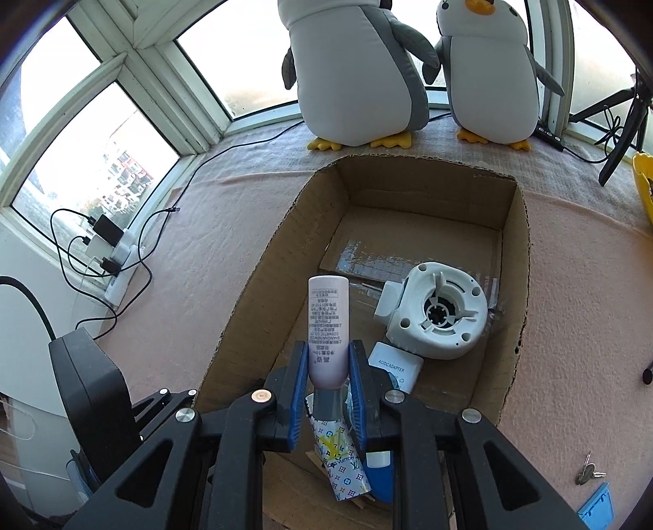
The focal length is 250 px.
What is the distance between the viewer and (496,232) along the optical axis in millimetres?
185

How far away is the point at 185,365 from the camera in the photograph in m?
0.243

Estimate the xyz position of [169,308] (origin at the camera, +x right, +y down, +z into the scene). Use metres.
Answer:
(-0.217, 0.034, 0.296)

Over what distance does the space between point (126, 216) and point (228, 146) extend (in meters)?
0.287

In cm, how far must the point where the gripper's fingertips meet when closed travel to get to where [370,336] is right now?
6.7

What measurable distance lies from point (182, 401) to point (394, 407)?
162mm

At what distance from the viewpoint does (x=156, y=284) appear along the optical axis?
0.333 m

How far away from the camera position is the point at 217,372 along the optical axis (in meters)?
0.159

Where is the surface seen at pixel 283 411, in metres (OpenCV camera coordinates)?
(-0.014, 0.042, 0.074)

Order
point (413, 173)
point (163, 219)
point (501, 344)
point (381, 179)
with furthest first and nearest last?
point (163, 219)
point (381, 179)
point (413, 173)
point (501, 344)

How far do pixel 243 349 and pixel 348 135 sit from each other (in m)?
0.287

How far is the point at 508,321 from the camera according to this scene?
12.2 centimetres

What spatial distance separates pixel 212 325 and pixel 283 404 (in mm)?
209

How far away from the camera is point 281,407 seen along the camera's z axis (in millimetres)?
75

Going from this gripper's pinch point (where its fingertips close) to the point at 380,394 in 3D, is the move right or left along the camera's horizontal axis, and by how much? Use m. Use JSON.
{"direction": "right", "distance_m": 0.017}

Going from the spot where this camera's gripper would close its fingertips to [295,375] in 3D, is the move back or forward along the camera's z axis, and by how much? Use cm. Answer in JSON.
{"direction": "back", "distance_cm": 3.8}

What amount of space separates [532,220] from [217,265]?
0.358 m

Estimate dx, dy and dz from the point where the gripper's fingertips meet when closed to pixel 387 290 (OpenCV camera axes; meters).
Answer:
(0.038, -0.032, 0.032)

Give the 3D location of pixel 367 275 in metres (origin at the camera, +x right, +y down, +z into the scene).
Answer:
(0.034, -0.006, 0.211)

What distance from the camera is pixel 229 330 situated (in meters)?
0.165

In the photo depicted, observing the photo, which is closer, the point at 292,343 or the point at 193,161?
the point at 292,343

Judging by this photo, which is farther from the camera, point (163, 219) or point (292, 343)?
point (163, 219)

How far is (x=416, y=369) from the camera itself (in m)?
0.144

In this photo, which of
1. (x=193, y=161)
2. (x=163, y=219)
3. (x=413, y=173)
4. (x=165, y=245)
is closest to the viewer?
(x=413, y=173)

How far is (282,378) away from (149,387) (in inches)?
11.18

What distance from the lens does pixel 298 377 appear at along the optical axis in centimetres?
9.2

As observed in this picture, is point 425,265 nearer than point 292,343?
Yes
